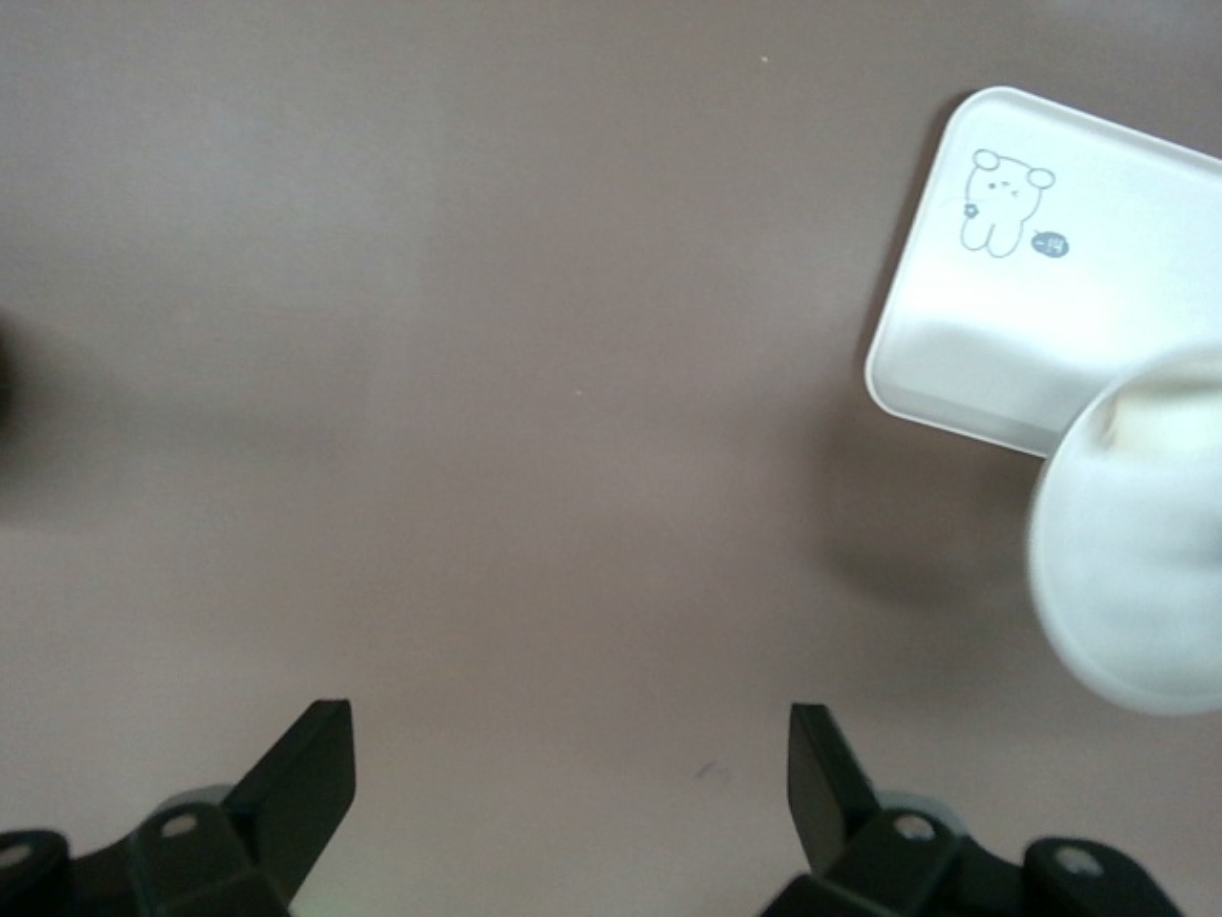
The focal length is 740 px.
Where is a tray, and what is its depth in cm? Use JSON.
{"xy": [1062, 256], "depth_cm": 50.5}
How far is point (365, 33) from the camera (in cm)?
44.7
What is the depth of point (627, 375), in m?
0.506
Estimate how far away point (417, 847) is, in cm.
57.8
